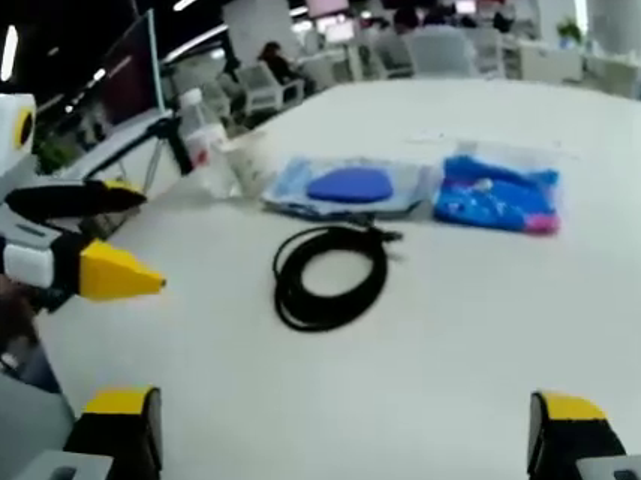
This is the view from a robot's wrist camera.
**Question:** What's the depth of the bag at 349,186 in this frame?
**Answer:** 37.8 centimeters

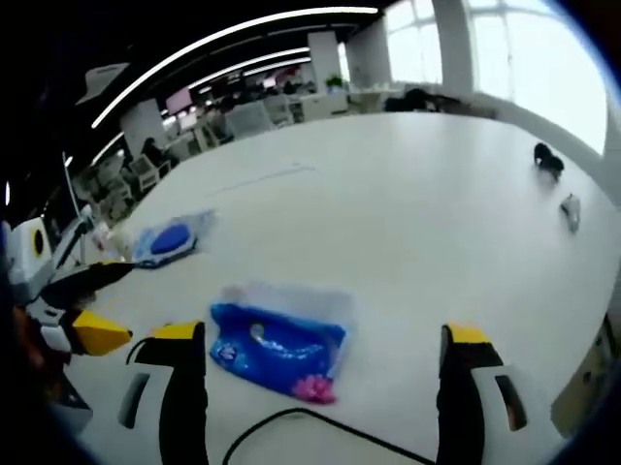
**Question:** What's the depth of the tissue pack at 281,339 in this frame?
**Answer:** 16.1 centimeters

